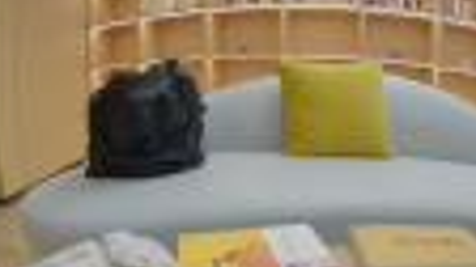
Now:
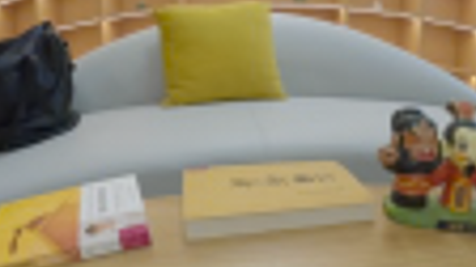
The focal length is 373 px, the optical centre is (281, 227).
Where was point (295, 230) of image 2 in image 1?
out of view
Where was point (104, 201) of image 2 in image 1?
[291, 245]
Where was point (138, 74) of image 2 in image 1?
[259, 121]
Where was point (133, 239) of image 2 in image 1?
out of view
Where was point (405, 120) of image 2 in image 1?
out of view
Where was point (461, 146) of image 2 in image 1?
out of view
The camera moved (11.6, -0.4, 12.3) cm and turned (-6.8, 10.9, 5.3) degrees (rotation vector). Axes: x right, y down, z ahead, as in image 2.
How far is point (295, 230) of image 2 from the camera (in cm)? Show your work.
Same point in image 1: out of view, so can't triangulate
Depth by eye: about 37.9 cm
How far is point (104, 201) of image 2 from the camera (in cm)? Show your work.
Same point in image 1: (291, 245)
Lens distortion: too large to triangulate
Depth by eye: about 38.8 cm
